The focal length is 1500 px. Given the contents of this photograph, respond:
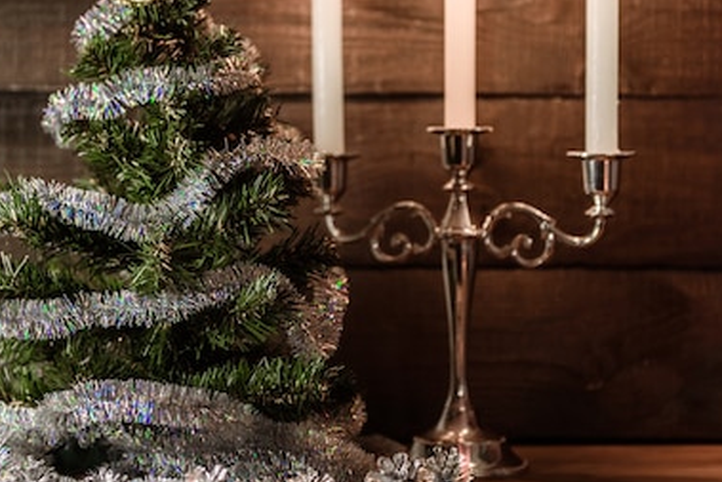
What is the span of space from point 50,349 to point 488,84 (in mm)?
432

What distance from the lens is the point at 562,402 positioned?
1235 mm

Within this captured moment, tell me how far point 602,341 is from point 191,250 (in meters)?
0.40

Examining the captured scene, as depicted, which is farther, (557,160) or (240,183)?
(557,160)

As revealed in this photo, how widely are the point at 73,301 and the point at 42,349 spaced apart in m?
0.05

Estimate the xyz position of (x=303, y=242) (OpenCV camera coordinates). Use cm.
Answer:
(-4, 0, 105)

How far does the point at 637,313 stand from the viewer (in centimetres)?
122

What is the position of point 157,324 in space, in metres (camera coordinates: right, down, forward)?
(-0.13, 0.05, 0.97)

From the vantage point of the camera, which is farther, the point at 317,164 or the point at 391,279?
the point at 391,279

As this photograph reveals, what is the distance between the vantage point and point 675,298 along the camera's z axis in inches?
48.1

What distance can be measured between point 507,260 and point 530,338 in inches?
2.6

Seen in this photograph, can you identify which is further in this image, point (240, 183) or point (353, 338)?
point (353, 338)

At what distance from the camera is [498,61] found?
3.99 ft

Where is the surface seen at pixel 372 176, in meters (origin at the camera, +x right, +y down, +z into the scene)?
(0.01, -0.05, 1.23)

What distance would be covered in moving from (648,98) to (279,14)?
310 mm

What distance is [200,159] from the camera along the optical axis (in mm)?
970

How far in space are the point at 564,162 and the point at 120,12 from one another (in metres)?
0.41

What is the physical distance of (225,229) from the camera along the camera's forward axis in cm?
97

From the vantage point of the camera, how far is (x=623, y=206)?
1.22 meters

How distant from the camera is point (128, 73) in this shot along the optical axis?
975 mm

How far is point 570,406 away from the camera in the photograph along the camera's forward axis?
123 centimetres
